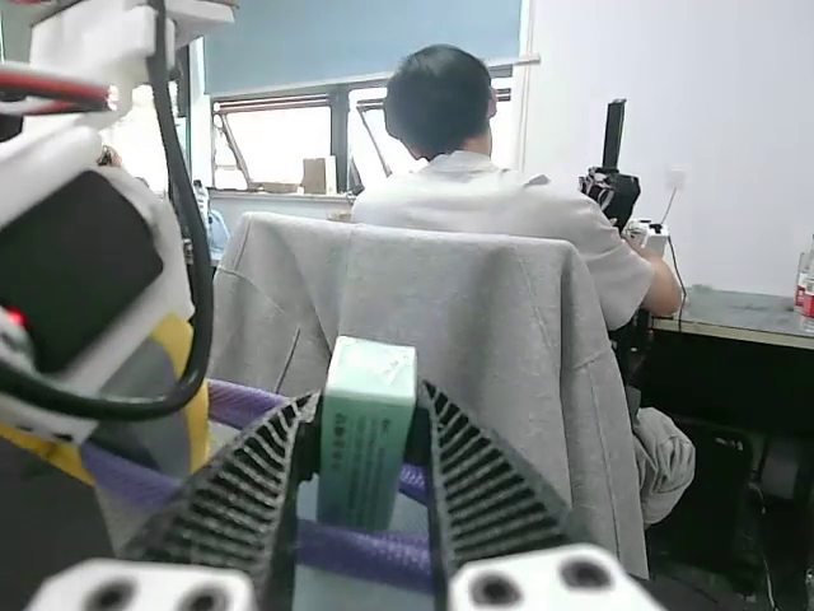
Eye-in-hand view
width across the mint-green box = 0.019 m
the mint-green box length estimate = 0.045 m
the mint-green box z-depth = 0.126 m
